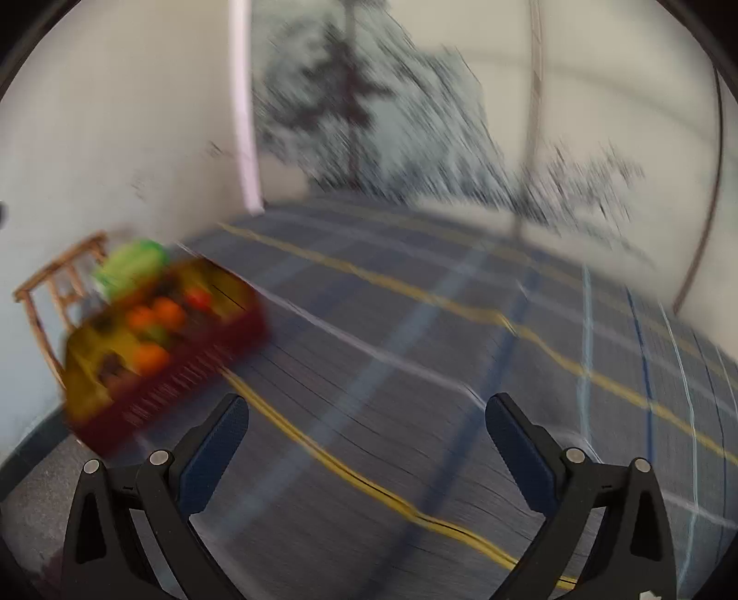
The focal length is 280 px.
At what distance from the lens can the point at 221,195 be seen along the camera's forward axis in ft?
3.286

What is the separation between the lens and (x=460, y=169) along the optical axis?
0.618 meters

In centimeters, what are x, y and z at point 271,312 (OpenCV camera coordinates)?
(-10.9, -0.2, 31.5)

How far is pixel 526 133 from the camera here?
0.477m

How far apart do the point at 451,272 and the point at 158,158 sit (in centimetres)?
106.5

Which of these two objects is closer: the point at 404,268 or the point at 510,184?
the point at 404,268

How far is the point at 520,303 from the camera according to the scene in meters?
0.333

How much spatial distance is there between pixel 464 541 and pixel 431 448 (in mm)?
75

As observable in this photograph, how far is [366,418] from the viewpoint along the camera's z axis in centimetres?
21.1

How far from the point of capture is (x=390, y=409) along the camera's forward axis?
0.217m

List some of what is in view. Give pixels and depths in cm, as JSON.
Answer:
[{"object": "tray", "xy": [194, 369], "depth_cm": 21.2}]

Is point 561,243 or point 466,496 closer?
point 466,496

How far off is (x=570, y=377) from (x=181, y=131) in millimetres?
1274

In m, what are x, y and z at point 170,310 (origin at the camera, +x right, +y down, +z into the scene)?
(-0.220, -0.004, 0.263)

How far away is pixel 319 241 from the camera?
47.2 centimetres

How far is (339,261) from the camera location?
1.356 feet

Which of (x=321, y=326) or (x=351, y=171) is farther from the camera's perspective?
(x=351, y=171)

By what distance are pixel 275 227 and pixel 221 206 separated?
2.324ft
